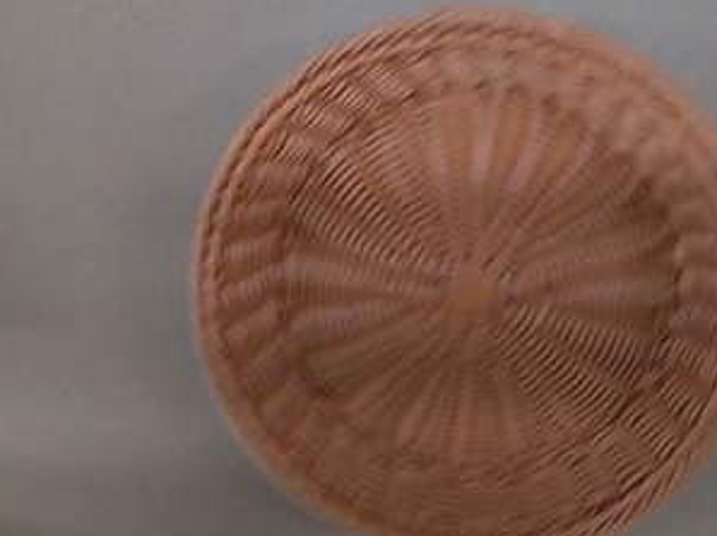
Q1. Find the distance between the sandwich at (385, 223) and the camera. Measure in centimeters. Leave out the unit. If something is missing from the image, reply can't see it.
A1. can't see it

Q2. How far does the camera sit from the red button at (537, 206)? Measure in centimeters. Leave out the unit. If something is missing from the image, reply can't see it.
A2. can't see it

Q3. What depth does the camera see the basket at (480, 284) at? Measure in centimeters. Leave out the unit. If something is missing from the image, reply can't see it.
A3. 51.5

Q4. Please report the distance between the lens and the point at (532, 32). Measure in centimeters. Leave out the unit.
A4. 44.0

